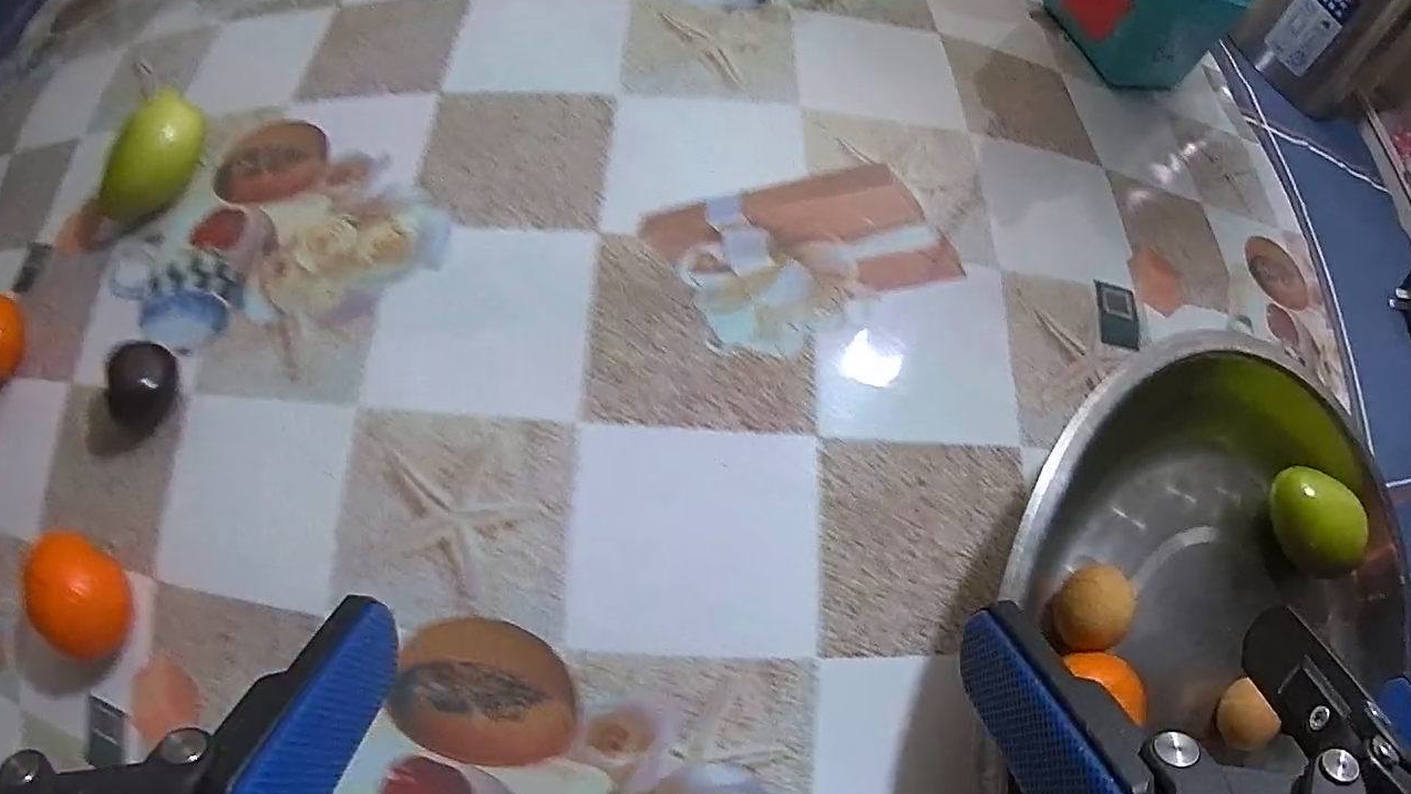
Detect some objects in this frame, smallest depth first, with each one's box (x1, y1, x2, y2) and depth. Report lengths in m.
orange fruit: [1064, 651, 1147, 725], 0.144 m
small brown fruit: [1051, 563, 1136, 651], 0.156 m
green fruit: [97, 87, 206, 223], 0.185 m

